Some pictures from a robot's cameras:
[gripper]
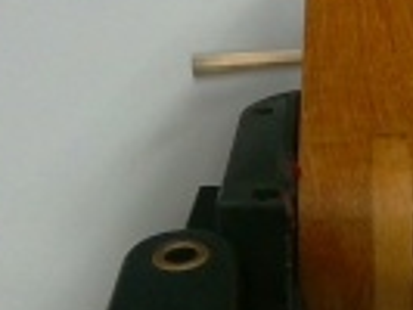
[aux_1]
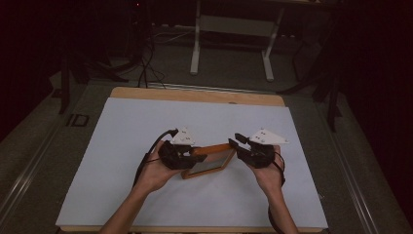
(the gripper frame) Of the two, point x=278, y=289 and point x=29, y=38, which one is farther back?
point x=29, y=38

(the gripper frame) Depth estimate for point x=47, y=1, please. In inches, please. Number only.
12.8

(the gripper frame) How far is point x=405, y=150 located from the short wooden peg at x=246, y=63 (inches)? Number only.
8.9

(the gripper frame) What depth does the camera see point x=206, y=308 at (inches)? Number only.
2.6

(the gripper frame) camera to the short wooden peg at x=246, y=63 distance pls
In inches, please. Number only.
11.7

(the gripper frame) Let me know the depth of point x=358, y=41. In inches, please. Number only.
3.8

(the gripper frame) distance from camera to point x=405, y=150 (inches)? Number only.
3.0

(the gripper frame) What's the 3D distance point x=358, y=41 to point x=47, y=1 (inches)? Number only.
10.0

